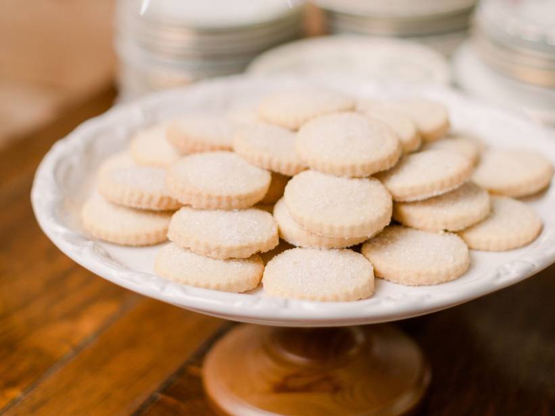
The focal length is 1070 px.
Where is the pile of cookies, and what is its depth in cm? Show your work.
Position in the image: (315, 197)
Edge pixels: (85, 203), (548, 183)
Apparent span = √((548 − 85)² + (203 − 183)²) = 463 px
Physical span ≈ 24.0 cm
Distance = focal length × physical span / apparent span = 1070 × 24.0 / 463 = 55.5 cm
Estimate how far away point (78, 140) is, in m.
0.62
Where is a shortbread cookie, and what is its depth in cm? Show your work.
Position in the image: (319, 275)
Edge pixels: (263, 274), (373, 276)
Apparent span = √((373 − 263)² + (276 − 274)²) = 110 px
Physical span ≈ 5.3 cm
Distance = focal length × physical span / apparent span = 1070 × 5.3 / 110 = 51.6 cm
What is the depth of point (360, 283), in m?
0.51
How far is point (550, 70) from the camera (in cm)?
74.4
